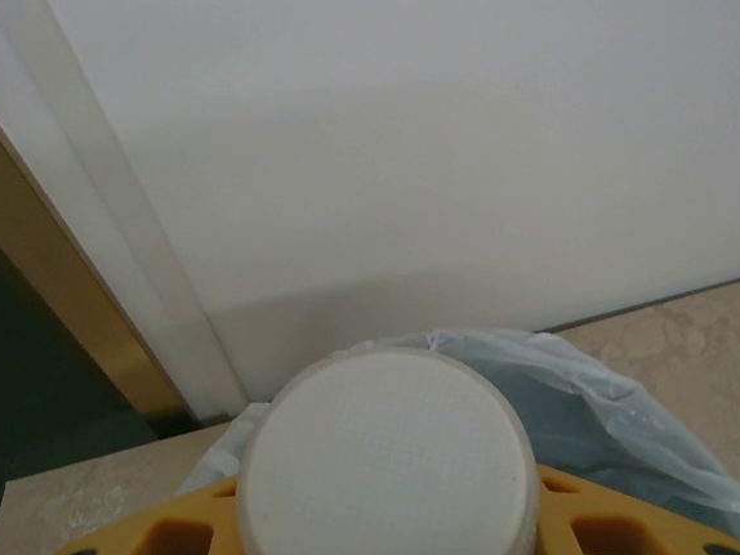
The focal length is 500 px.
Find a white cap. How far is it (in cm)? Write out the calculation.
Position in the image: (387, 488)
Edge pixels: (239, 483), (538, 483)
Span in pixels = 538 - 239 = 299 px
True span ~ 3.7 cm
Depth = focal length * true span / span in pixels = 500 * 3.7 / 299 = 6.2 cm
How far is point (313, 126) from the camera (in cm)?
36.8
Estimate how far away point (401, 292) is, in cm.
51.7
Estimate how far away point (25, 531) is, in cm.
48.3
